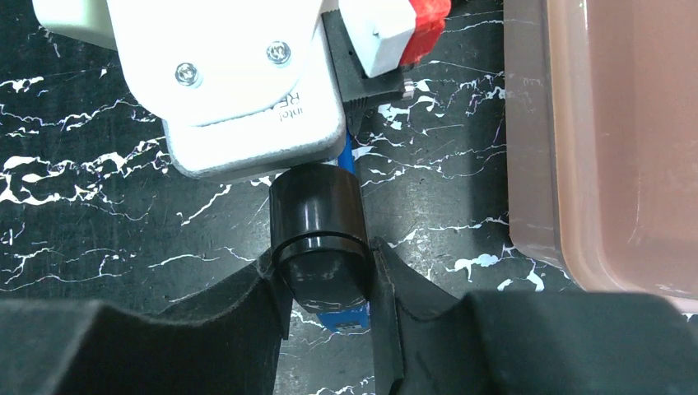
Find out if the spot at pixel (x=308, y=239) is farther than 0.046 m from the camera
Yep
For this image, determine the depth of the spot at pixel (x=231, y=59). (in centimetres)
~7.5 cm
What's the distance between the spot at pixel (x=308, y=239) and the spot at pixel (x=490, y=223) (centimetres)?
~16.7 cm
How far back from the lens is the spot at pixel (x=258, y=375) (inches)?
~3.4 in
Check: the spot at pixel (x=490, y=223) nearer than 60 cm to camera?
Yep
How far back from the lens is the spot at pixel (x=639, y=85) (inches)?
~4.1 in
